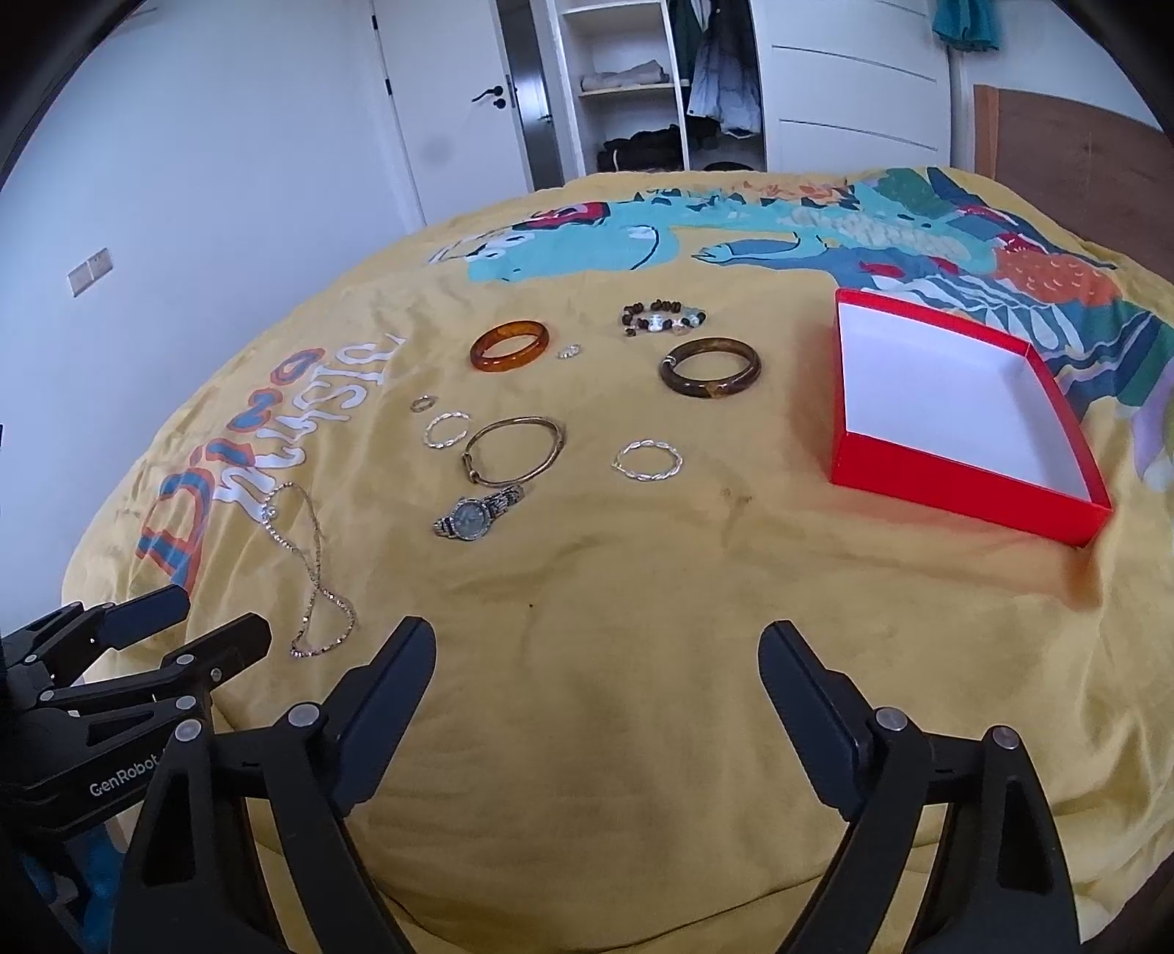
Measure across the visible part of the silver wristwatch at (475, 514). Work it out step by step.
Actual span ≈ 4.8 cm
Edges: (448, 538), (507, 486)
Span in pixels = √((507 - 448)² + (538 - 486)²) = 79 px
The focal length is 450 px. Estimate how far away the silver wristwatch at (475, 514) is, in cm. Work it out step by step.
Distance from the camera = focal length × actual span / span in pixels = 450 × 4.8 / 79 = 27.3 cm
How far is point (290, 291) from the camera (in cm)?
145.1
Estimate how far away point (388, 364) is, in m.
0.424
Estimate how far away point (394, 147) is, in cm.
169.6
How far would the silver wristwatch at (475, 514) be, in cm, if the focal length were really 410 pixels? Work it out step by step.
Distance from the camera = focal length × actual span / span in pixels = 410 × 4.8 / 79 = 24.9 cm
